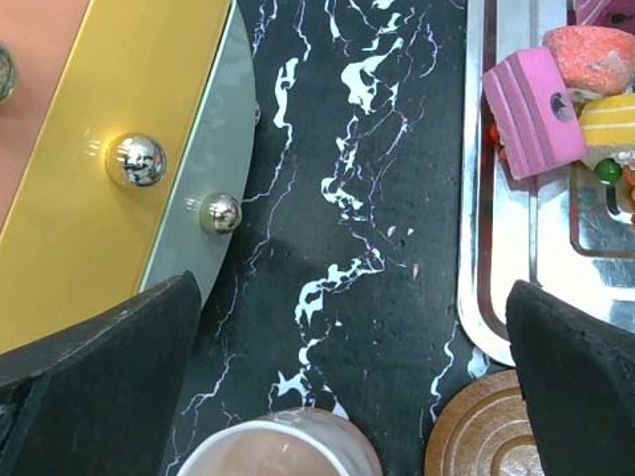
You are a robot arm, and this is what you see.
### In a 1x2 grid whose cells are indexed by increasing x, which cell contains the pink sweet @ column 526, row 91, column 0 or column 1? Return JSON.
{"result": "column 1"}

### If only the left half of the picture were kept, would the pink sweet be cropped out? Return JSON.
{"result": "yes"}

